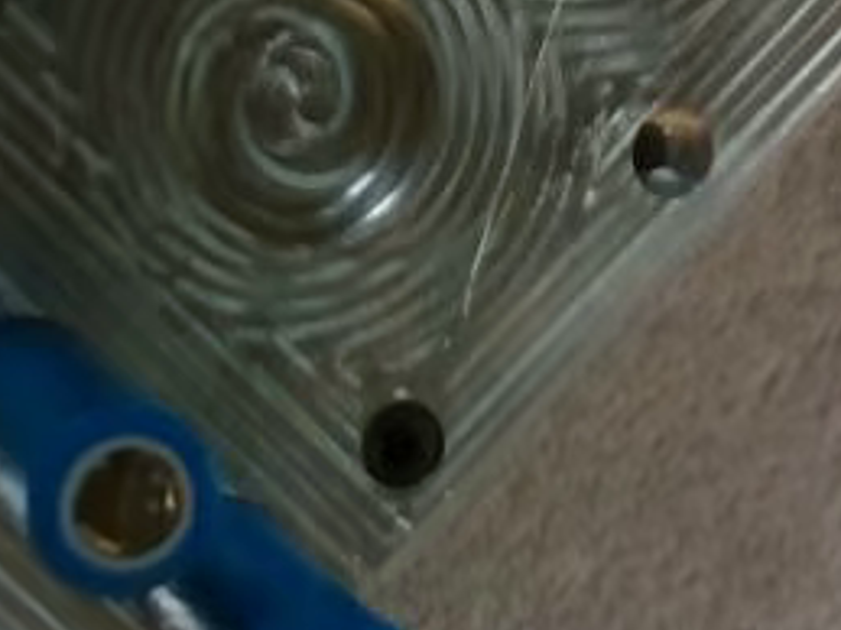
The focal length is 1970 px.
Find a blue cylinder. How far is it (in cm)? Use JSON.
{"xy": [105, 478], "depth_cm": 17.6}
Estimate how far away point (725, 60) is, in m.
0.235
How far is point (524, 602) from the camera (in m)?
0.305
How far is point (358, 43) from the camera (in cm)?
22.2
